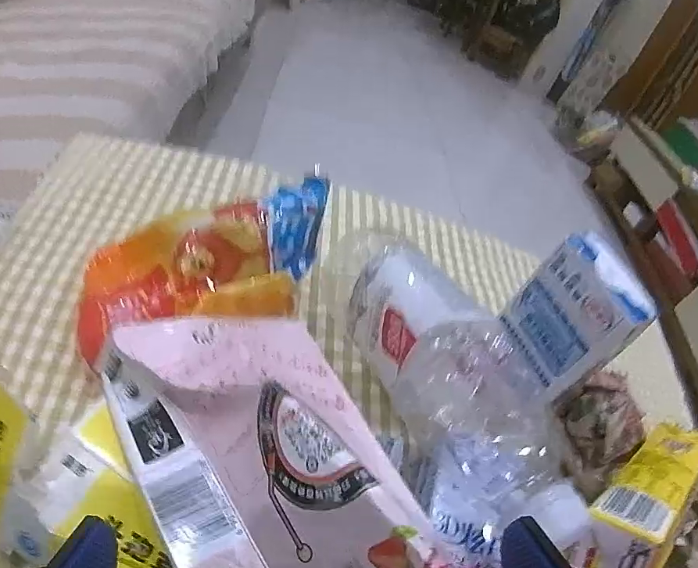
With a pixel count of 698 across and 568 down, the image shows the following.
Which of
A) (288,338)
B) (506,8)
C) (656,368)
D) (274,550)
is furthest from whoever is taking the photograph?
(506,8)

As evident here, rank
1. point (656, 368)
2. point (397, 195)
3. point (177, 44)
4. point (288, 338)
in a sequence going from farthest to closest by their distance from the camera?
point (397, 195)
point (177, 44)
point (656, 368)
point (288, 338)

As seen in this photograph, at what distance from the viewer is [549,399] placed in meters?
0.203

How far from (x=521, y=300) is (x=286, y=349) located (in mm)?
112

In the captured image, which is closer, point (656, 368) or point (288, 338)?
point (288, 338)

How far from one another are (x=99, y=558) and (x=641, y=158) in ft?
6.560

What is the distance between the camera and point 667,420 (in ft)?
1.075

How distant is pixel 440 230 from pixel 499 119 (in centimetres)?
194.5

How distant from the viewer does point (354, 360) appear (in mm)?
250

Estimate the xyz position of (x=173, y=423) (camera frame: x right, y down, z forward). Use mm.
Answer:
(-57, 44, 144)

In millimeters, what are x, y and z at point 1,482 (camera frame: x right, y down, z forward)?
(-112, 58, 114)

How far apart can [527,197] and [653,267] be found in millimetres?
507

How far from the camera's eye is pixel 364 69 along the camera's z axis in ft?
6.224

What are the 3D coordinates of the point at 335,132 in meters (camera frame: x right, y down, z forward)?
(-0.033, -0.451, 1.376)

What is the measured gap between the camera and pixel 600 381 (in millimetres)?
235

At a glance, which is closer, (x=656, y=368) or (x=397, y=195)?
(x=656, y=368)

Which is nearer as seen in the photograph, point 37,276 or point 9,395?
point 9,395

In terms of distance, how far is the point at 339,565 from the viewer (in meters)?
0.100

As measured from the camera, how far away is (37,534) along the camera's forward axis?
0.113m

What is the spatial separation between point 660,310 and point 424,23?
271.8cm

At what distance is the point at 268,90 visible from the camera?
4.782 feet

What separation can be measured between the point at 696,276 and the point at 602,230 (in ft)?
1.543

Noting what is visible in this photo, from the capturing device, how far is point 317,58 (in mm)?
1823
